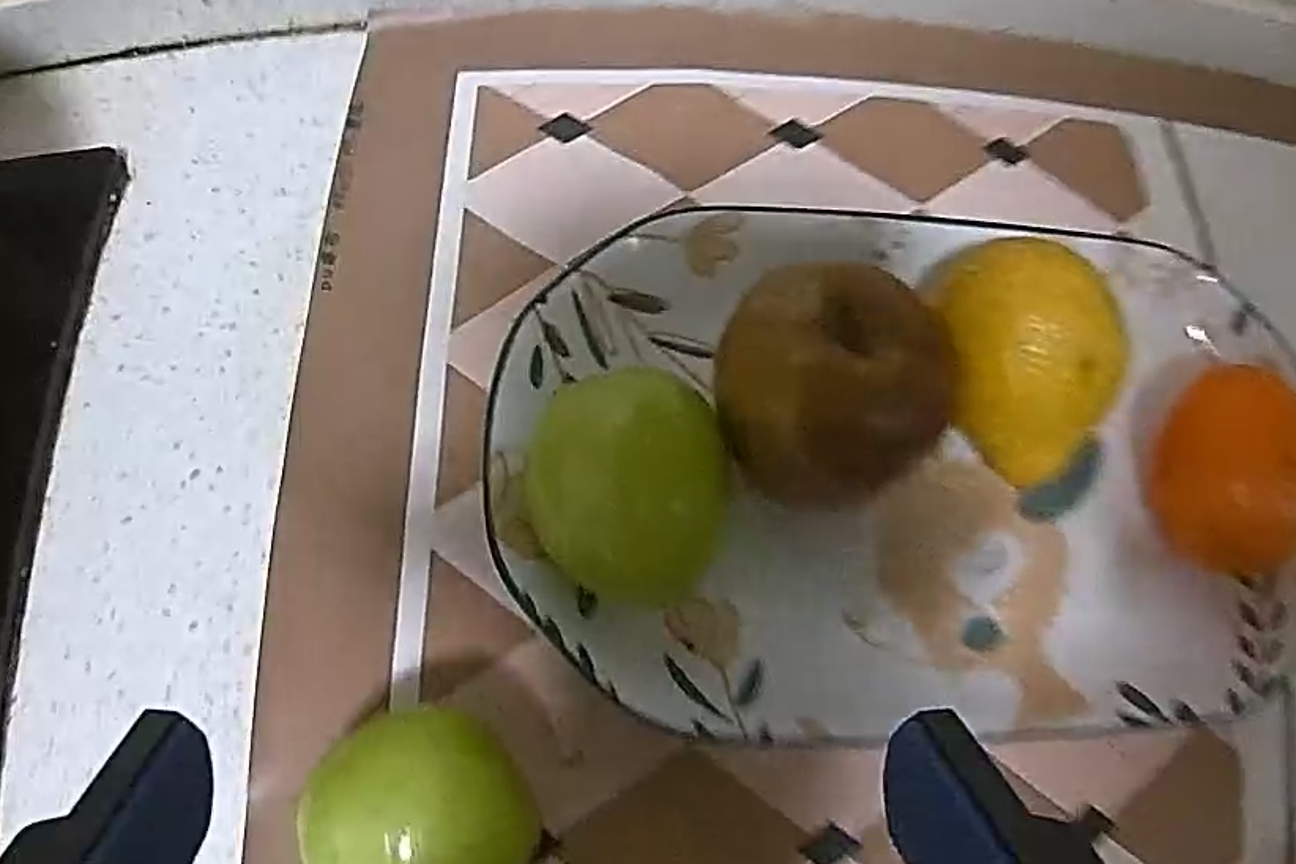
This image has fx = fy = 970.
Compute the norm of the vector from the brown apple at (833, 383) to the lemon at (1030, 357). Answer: about 56 millimetres
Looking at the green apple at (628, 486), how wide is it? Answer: about 49 millimetres
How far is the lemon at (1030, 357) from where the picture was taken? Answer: about 229 millimetres
